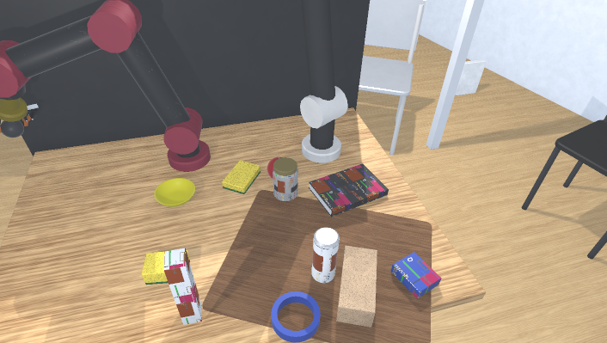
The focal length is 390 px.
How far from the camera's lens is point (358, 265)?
0.842 m

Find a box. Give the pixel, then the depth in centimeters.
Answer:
[182,285], 70.8 centimeters

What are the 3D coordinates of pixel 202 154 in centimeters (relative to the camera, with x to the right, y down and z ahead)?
(-29.9, -5.1, 115.7)

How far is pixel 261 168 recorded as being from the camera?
45.90 inches

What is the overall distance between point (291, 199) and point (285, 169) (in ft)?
0.325

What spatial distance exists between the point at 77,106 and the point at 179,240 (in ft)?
1.790

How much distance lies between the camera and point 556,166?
2484 mm

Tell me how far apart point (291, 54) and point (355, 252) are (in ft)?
2.224

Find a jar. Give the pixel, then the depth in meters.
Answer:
(285, 179), 1.004 meters

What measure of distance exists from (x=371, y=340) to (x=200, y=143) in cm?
74.9

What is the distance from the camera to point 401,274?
0.868 metres

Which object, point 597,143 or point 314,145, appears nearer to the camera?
point 314,145

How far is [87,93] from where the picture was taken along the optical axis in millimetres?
1134

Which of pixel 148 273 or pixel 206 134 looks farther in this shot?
pixel 206 134

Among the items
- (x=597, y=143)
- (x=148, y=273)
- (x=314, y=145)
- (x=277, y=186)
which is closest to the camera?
(x=148, y=273)

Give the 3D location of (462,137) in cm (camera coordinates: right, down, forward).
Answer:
(109.1, -23.0, 269.7)

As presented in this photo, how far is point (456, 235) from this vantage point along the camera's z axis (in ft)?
6.683

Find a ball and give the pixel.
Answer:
(12, 128)

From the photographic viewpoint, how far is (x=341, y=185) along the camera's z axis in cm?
108.6

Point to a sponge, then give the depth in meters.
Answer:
(241, 177), 1.097 meters

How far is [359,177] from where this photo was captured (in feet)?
3.649
